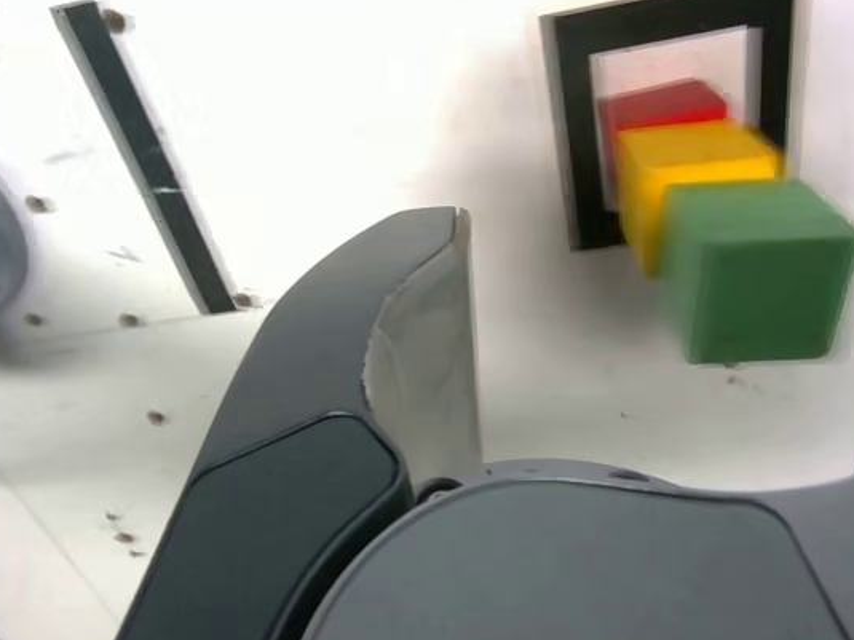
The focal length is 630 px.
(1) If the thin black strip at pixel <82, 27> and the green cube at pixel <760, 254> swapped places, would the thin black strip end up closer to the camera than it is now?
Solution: yes
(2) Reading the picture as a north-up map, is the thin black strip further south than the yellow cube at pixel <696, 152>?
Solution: no
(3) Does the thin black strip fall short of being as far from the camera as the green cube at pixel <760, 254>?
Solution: no
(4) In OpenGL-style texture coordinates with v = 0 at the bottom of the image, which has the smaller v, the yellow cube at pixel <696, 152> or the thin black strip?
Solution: the yellow cube
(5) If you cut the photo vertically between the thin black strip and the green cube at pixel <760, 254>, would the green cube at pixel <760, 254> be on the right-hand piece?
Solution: yes
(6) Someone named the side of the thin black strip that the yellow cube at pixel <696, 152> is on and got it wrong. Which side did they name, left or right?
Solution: left
